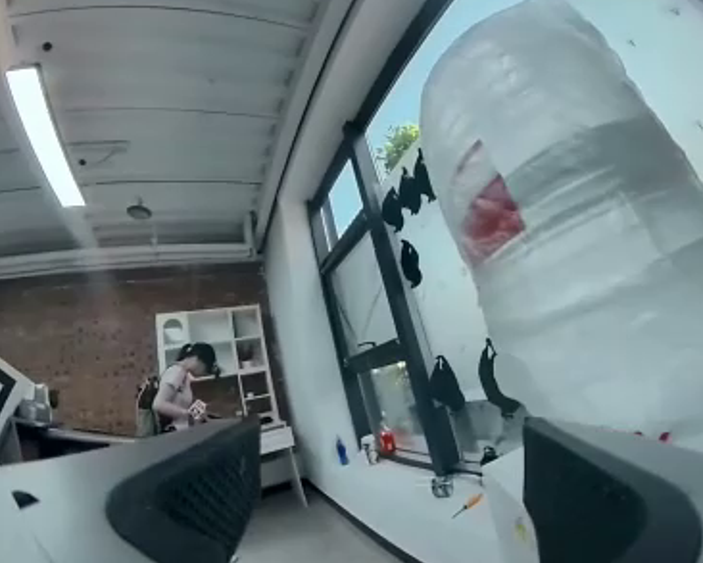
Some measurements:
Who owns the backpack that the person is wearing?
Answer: The photo doesn't show who owns the backpack, so I can't tell.
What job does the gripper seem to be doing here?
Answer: Possibly handling the translucent wrapped object, but it's unclear.
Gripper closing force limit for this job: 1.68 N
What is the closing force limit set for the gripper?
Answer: The gripper's closing force limit is 1.68 N.
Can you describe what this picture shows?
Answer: It's a tilted view past two dark gripper fingers of a room with a brick wall, a person wearing a backpack near white shelves, a window with small items on its sill, and a large translucent wrapped object on the right.
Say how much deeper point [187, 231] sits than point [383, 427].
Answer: Point [187, 231] is farther from the camera than point [383, 427] by 126cm.
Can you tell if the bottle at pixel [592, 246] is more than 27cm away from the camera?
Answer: no
